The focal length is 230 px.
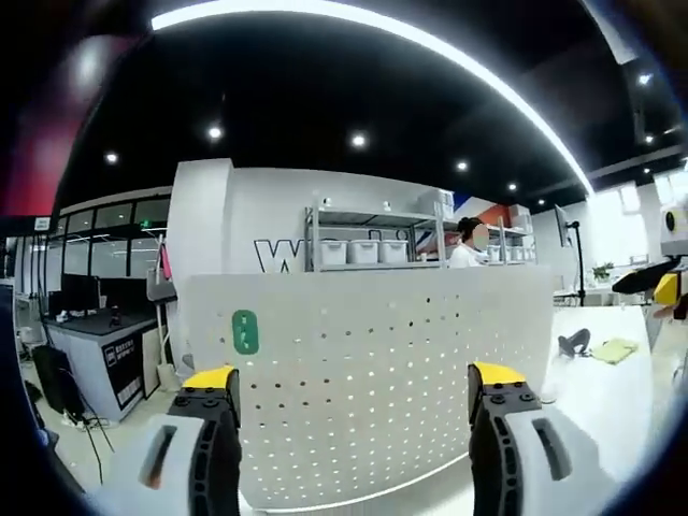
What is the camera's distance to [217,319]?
18.8 centimetres

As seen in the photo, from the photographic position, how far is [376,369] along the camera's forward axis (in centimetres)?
23.6

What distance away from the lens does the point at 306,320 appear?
0.216 metres

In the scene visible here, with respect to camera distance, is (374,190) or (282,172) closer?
(282,172)

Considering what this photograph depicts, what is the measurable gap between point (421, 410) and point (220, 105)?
2.761m

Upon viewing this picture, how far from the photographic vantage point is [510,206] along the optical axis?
425.5 centimetres

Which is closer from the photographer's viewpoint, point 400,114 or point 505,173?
point 400,114

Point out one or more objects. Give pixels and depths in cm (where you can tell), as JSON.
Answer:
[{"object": "white perforated mounting plate", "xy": [367, 376], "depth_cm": 23.1}, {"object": "small green tag", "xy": [245, 331], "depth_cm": 19.6}, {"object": "white bench", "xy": [602, 398]}]

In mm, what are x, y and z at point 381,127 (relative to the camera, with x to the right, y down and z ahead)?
(371, -1620, 2346)

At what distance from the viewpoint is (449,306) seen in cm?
27.4

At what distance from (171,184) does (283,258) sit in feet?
7.168

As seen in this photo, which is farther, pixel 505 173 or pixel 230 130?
pixel 505 173

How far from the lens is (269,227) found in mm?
2548

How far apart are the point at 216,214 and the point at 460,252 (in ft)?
7.729

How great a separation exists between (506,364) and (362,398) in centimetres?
29.2

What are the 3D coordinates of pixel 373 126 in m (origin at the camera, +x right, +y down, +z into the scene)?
(0.279, -1.618, 2.328)

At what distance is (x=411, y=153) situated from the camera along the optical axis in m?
2.813

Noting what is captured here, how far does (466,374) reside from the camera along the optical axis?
0.279 m
